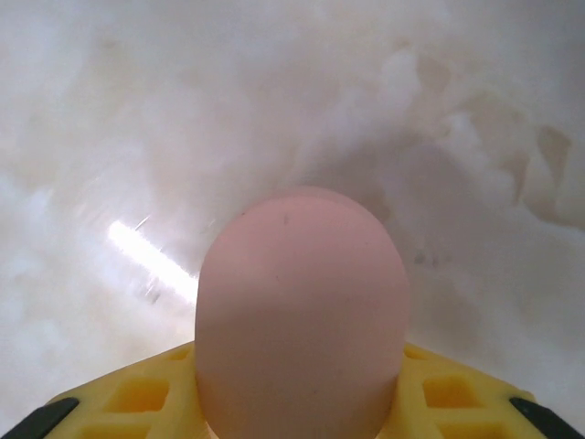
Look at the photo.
The estimated depth of the pink case at (302, 320) from the camera is sixty-four millimetres.
Along the camera's viewing axis, the surface at (556, 258) is ninety-eight millimetres out.
The distance between the lens and the surface at (29, 293) is one hundred fifteen millimetres.
The surface at (125, 23) is at a depth of ninety-six millimetres.
The distance from the pink case at (302, 320) to the surface at (414, 369) is twenty-eight millimetres.
